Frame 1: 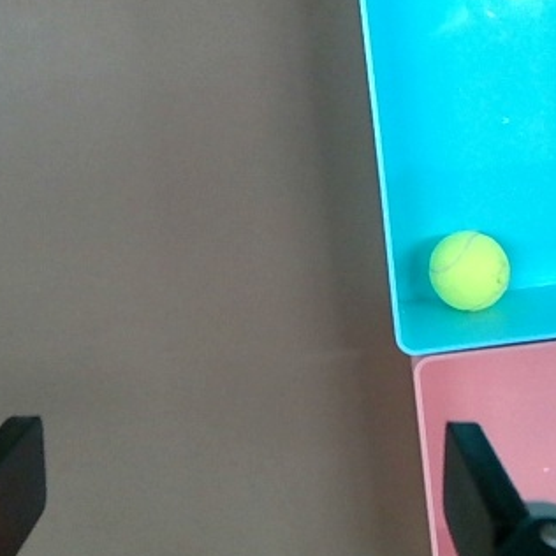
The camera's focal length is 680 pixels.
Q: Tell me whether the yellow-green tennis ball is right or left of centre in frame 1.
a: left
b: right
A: b: right
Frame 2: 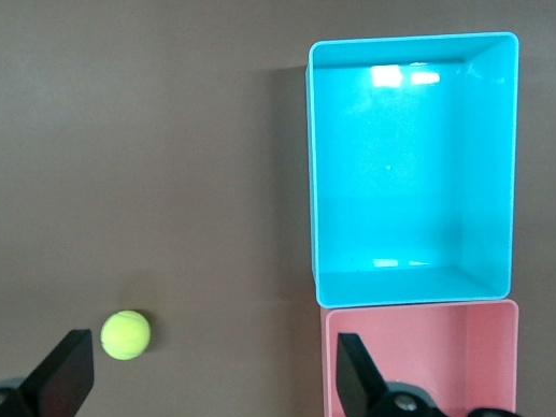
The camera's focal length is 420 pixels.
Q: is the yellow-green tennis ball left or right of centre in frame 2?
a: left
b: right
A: a: left
